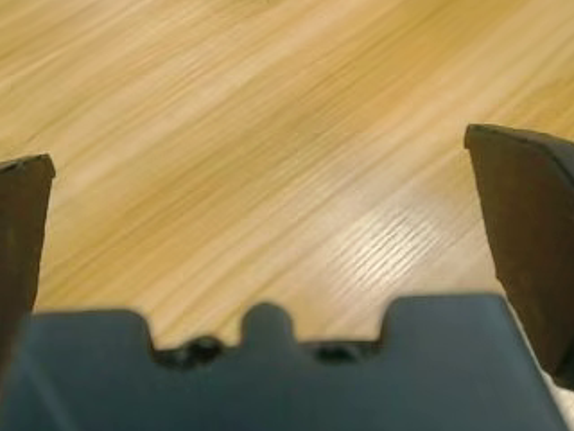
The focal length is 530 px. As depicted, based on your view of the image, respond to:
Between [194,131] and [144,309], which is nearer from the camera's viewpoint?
[144,309]

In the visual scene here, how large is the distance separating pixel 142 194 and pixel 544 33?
320 mm

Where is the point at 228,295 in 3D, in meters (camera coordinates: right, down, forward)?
(-0.035, 0.047, 0.317)

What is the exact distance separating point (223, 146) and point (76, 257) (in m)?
0.114

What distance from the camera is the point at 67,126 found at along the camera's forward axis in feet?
1.086

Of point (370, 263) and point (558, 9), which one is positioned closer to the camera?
point (370, 263)

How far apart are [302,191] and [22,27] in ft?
0.718

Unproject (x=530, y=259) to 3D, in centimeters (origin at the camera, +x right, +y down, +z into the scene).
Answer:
(4.4, 0.8, 10.1)

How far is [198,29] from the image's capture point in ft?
1.199

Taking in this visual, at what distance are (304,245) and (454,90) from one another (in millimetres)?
159

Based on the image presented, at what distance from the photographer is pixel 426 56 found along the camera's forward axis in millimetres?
387

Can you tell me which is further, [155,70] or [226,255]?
[155,70]

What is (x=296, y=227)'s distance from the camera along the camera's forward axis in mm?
335

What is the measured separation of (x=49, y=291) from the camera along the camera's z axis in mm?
302

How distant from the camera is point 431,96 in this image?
378 mm

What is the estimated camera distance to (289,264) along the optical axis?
0.328m

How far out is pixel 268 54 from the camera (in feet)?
1.209

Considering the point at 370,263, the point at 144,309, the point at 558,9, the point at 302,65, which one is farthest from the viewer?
the point at 558,9

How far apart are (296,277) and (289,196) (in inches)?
2.04

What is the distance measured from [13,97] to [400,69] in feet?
0.864

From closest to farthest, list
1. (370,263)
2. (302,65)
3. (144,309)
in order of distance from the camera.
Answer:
(144,309)
(370,263)
(302,65)

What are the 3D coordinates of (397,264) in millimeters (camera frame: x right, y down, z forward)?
(68, 30, 338)

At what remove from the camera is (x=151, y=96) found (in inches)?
13.62
